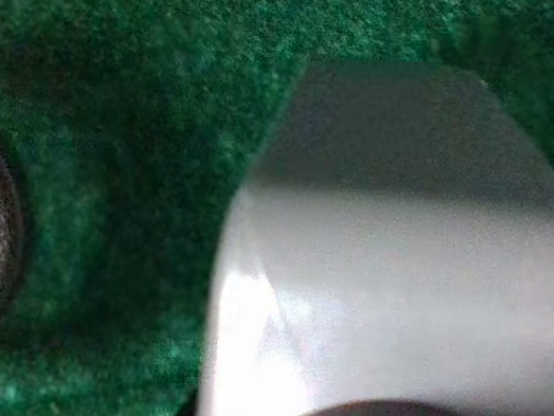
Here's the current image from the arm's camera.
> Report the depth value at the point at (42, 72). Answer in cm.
22.0 cm.
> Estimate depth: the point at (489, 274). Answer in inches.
3.0 in.
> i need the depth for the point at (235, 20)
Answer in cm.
21.6 cm.
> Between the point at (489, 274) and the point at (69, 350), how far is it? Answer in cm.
18.3 cm.
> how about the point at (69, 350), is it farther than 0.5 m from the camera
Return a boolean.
False
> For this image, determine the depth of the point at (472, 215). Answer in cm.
7.9 cm.
